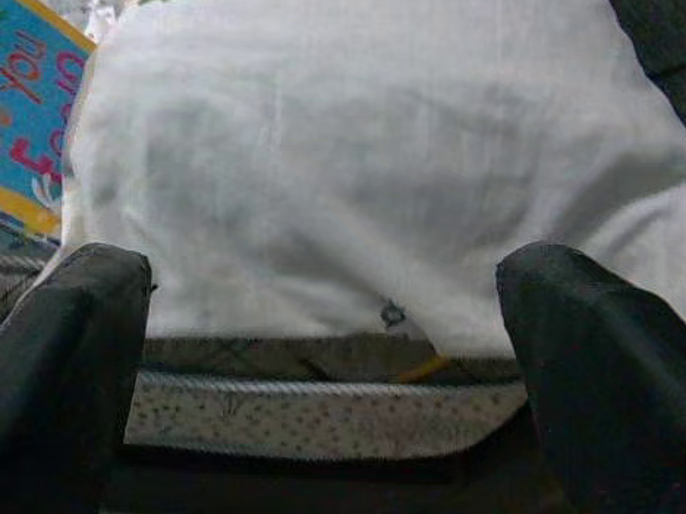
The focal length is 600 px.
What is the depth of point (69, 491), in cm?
6.9
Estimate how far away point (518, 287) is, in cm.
9.9
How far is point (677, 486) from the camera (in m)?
0.060
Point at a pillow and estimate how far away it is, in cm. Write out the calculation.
Location: (355, 92)
Edge pixels: (81, 92), (685, 131)
Span in pixels = sqrt((685 - 81)^2 + (131 - 92)^2) = 605 px
Physical span: about 30.7 cm
Depth = focal length * physical span / span in pixels = 600 * 30.7 / 605 = 30.4 cm
